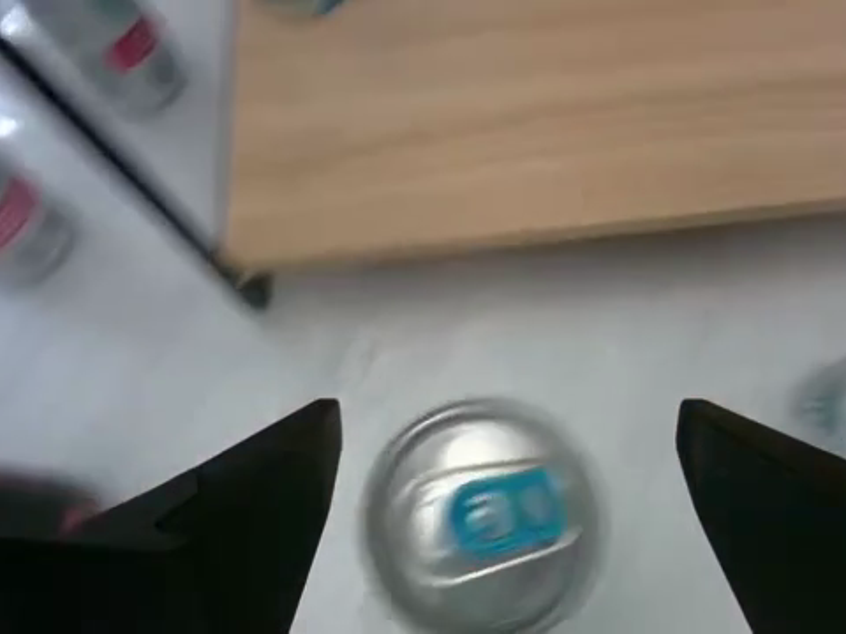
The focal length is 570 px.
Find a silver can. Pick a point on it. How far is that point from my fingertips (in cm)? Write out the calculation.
Where the fingertips would meet: pixel (505, 421), depth ~ 11.0 cm
Silver can: pixel (480, 522), depth ~ 24.9 cm
Forward = object depth - fingertip depth = 24.9 - 11.0 = 13.9 cm
Right of the fingertips ~ 0.2 cm
Down from the fingertips ~ 6.9 cm
Total distance = sqrt(forward**2 + right**2 + down**2) = sqrt(13.9**2 + 0.2**2 + 6.9**2) = 15.5 cm
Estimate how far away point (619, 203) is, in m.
0.246
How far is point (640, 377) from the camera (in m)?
0.271
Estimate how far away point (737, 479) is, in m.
0.086
